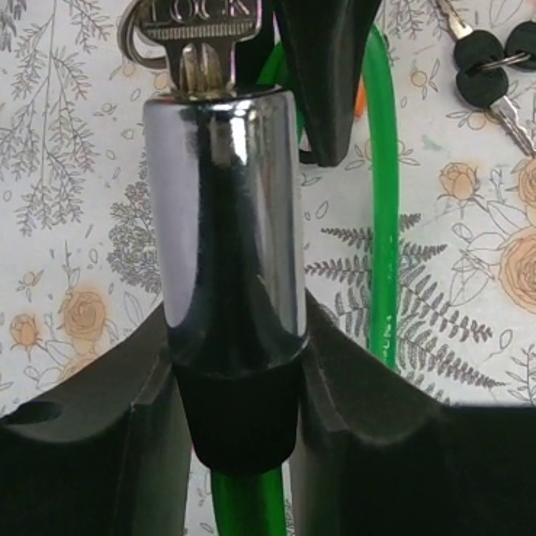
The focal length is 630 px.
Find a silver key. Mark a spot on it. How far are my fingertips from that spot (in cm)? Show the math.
Where the fingertips would meet: pixel (243, 291), depth ≈ 14.9 cm
Silver key: pixel (201, 9), depth ≈ 8.7 cm
Forward = object depth − fingertip depth = 8.7 − 14.9 = -6.2 cm
Right of the fingertips ≈ -0.5 cm
Down from the fingertips ≈ -4.7 cm
Distance = √(forward² + right² + down²) = √((-6.2)² + (-0.5)² + (-4.7)²) = 7.8 cm
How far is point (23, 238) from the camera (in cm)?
37.2
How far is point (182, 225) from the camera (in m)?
0.09
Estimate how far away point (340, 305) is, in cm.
30.9
